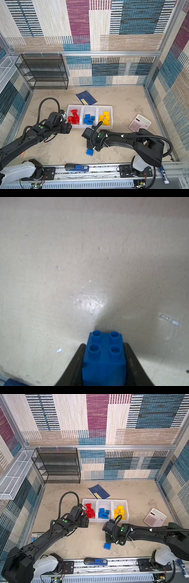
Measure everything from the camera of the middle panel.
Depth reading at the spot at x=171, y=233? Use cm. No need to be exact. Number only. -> 7
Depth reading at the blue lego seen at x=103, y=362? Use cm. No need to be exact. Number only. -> 7
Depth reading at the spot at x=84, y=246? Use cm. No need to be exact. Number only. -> 9
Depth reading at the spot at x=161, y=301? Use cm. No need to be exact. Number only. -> 8
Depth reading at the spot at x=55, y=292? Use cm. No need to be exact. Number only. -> 12
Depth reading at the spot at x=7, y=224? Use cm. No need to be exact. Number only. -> 12
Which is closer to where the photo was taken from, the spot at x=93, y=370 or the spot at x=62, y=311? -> spot at x=93, y=370
